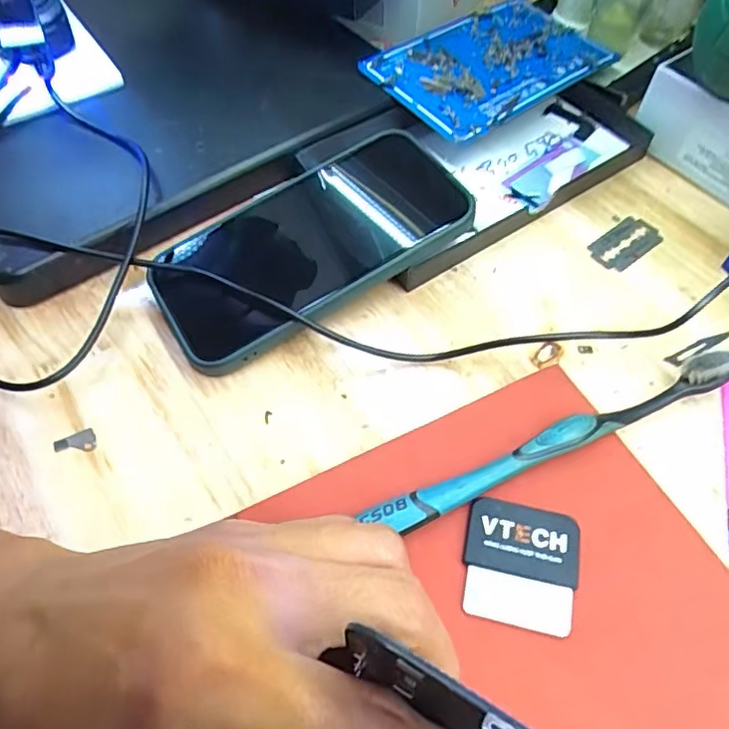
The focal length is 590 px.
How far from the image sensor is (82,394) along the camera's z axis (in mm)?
257

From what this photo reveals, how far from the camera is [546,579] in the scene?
20.7 centimetres

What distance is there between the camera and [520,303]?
0.938ft

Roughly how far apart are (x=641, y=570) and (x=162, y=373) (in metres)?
0.208

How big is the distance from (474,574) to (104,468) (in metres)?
0.152

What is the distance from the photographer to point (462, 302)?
291mm

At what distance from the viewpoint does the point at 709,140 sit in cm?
30.6

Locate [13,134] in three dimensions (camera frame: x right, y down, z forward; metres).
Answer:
(-0.187, -0.122, 0.316)

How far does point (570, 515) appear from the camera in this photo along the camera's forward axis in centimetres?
22.0

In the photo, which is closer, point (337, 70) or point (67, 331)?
point (67, 331)

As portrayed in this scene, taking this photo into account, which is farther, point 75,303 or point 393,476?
point 75,303

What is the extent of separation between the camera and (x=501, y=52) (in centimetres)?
35.2

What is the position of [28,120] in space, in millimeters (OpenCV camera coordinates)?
(-181, -131, 319)

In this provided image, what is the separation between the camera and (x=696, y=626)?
20.4 centimetres

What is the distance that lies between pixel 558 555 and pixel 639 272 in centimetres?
15.6

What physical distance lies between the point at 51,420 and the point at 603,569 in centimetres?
22.7

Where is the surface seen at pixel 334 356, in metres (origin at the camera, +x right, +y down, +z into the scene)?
(-0.014, -0.004, 0.272)

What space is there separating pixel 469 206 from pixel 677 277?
4.35 inches

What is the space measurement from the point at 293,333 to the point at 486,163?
0.155 metres

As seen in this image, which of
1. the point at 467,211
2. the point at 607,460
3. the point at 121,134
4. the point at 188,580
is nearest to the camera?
the point at 188,580

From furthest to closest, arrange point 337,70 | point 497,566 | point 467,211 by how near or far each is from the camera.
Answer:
point 337,70
point 467,211
point 497,566

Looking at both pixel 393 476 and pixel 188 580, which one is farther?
pixel 393 476

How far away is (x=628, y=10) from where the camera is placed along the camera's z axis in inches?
14.54
